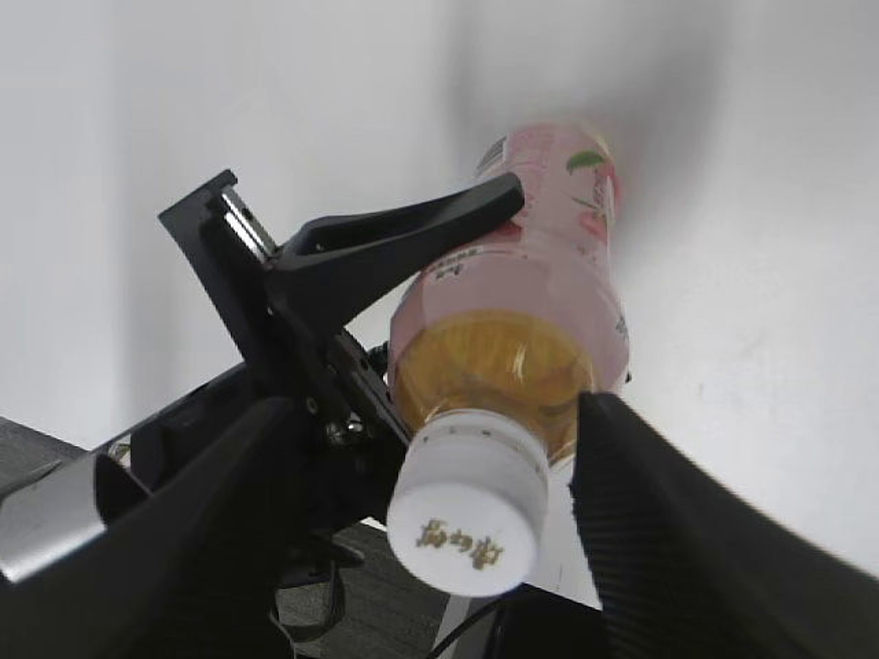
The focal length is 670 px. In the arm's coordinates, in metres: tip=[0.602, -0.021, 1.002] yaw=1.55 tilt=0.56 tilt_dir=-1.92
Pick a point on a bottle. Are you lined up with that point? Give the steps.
Bottle: pixel (508, 328)
Spot straight below the gripper: (436, 445)
Offset right in the image ≈ 0.003 m
Offset up in the image ≈ 0.016 m
Image right, in the arm's axes = (cos(yaw), sin(yaw)) = (cos(1.55), sin(1.55)) = (0.021, 1.000)
Image up, in the arm's axes = (-sin(yaw), cos(yaw)) = (-1.000, 0.021)
Move = offset right * image right + offset up * image up = 0.003 * (0.021, 1.000) + 0.016 * (-1.000, 0.021) = (-0.016, 0.003) m
Target = tip + move = (0.602, -0.021) + (-0.016, 0.003) = (0.586, -0.018) m
Distance to move = sqrt((-0.016)^2 + 0.003^2) = 0.016 m
Lined up (within 0.02 m)? 0.016 < 0.02, so yes
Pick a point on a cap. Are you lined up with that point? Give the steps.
Cap: pixel (469, 501)
Spot straight below the gripper: (436, 445)
Offset right in the image ≈ 0.011 m
Offset up in the image ≈ -0.003 m
Image right, in the arm's axes = (cos(yaw), sin(yaw)) = (cos(1.55), sin(1.55)) = (0.021, 1.000)
Image up, in the arm's axes = (-sin(yaw), cos(yaw)) = (-1.000, 0.021)
Move = offset right * image right + offset up * image up = 0.011 * (0.021, 1.000) + (-0.003) * (-1.000, 0.021) = (0.003, 0.011) m
Target = tip + move = (0.602, -0.021) + (0.003, 0.011) = (0.605, -0.010) m
Distance to move = sqrt(0.003^2 + 0.011^2) = 0.011 m
Lined up (within 0.02 m)? 0.011 < 0.02, so yes
